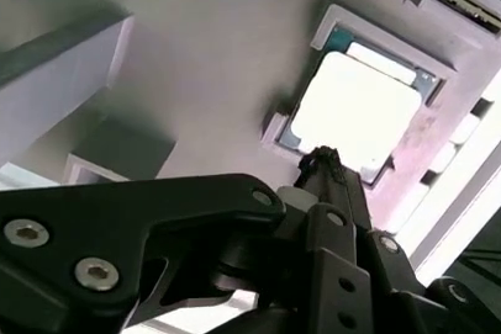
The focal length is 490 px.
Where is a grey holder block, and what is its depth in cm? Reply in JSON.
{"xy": [117, 152], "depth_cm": 20.3}
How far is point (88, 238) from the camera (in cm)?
8.1
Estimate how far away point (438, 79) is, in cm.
19.2
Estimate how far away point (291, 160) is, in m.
0.213
